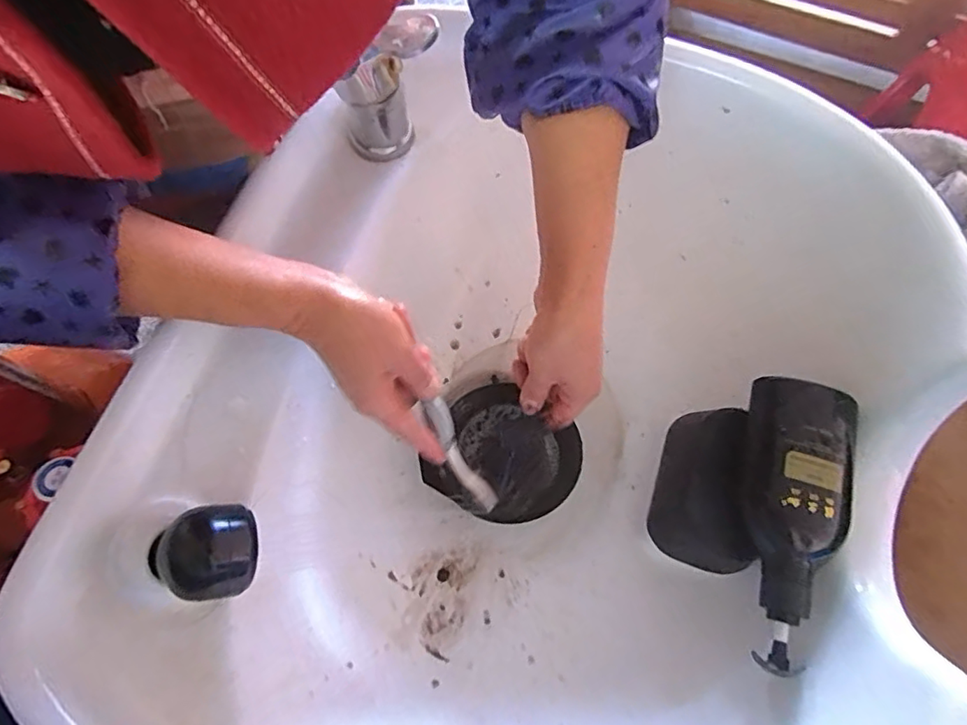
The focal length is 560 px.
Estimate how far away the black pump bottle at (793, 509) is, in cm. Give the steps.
Edges: (804, 381), (784, 676)
Real size ≈ 21.0 cm
Size in pixels = √((804 − 784)² + (676 − 381)²) = 296 px
Depth = focal length × real size / size in pixels = 560 × 21.0 / 296 = 39.7 cm
